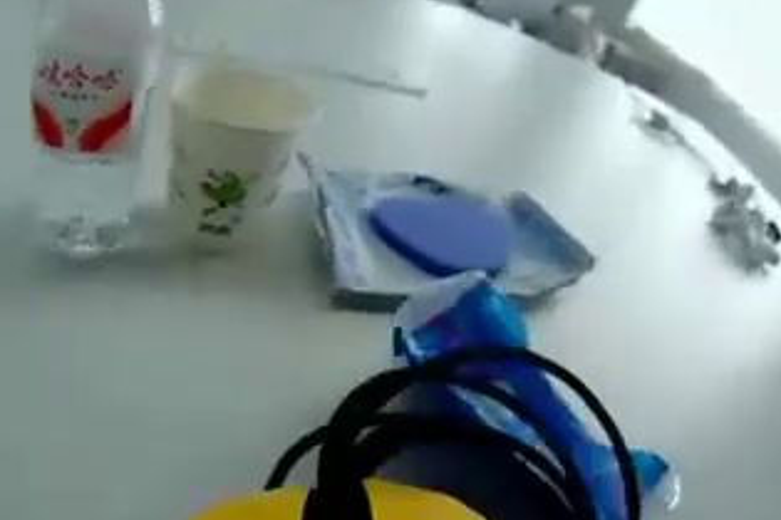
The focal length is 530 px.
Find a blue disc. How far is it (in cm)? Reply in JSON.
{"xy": [447, 234], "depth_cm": 34.6}
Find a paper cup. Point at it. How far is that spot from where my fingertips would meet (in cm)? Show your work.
Where the fingertips would meet: pixel (308, 466), depth ≈ 12.4 cm
Paper cup: pixel (226, 130), depth ≈ 22.3 cm
Ahead = object depth − fingertip depth = 22.3 − 12.4 = 9.9 cm
Right of the fingertips ≈ -3.8 cm
Down from the fingertips ≈ -10.9 cm
Distance = √(ahead² + right² + down²) = √(9.9² + (-3.8)² + (-10.9)²) = 15.2 cm
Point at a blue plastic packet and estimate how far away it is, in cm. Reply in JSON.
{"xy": [469, 323], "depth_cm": 19.2}
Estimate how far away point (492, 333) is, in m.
0.190
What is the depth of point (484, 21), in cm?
110.7
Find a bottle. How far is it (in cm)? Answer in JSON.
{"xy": [100, 38], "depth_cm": 17.5}
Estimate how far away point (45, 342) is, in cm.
20.6
